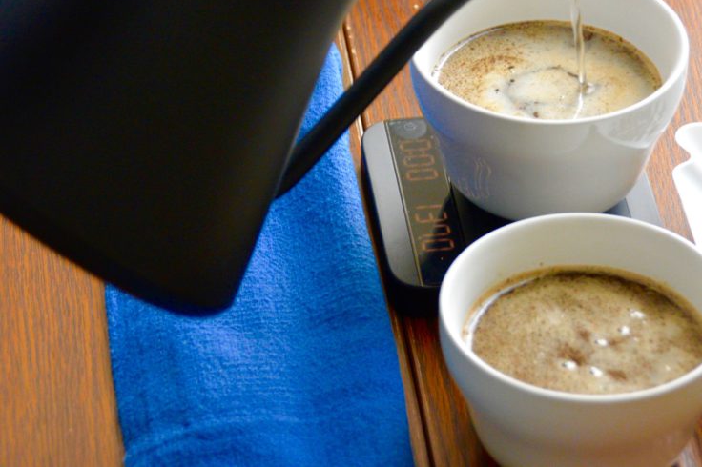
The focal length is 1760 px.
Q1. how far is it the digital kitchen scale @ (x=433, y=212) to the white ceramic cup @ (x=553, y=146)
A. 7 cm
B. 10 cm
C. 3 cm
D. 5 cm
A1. A. 7 cm

